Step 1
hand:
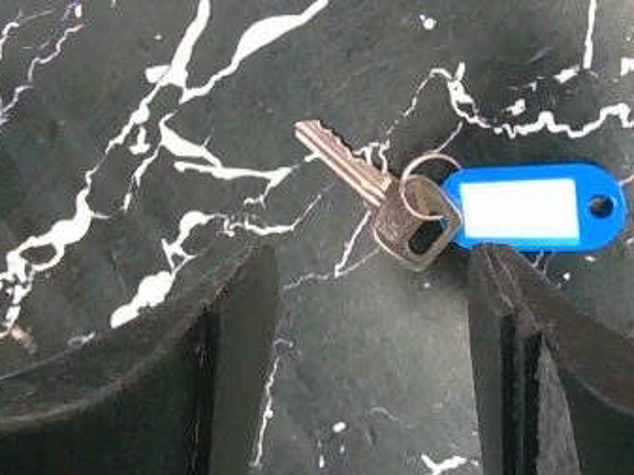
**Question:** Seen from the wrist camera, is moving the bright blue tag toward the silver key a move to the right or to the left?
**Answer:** left

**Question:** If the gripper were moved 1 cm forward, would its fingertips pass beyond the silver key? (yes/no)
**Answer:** no

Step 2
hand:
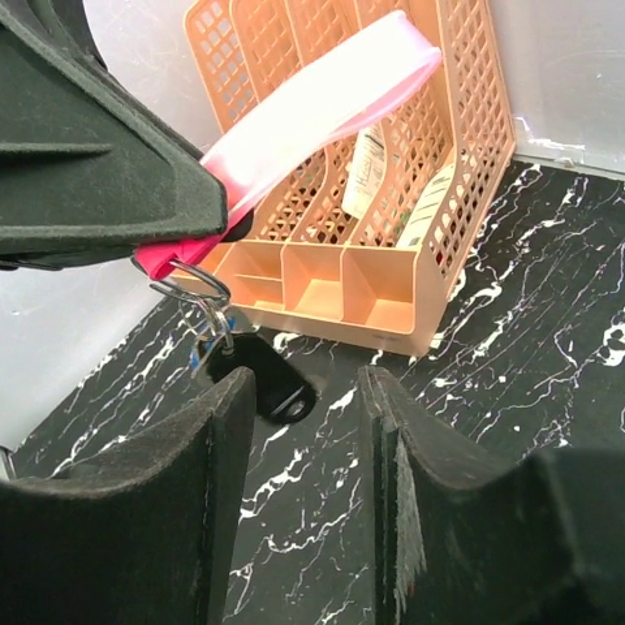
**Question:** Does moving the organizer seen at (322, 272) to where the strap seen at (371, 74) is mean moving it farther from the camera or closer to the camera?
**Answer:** closer

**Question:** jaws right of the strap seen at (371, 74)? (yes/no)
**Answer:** no

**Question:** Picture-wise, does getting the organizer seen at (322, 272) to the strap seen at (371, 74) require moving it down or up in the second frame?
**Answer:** up

